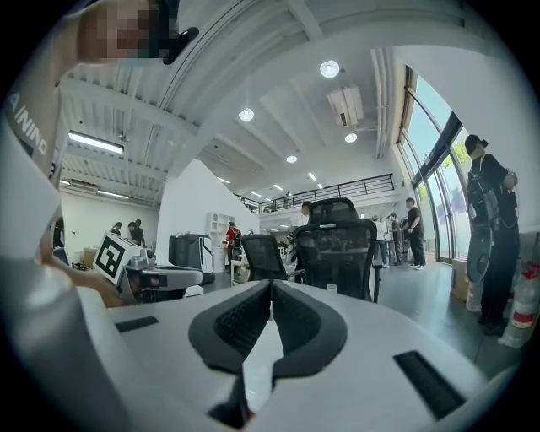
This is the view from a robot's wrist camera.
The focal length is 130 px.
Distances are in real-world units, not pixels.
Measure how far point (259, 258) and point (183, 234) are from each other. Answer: 2.12m
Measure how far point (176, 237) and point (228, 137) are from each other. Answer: 4.68m
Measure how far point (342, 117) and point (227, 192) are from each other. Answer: 4.73m
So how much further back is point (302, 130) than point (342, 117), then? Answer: 1.70m
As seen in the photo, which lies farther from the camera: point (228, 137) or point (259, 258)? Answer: Point (228, 137)
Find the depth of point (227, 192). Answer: 4.58m
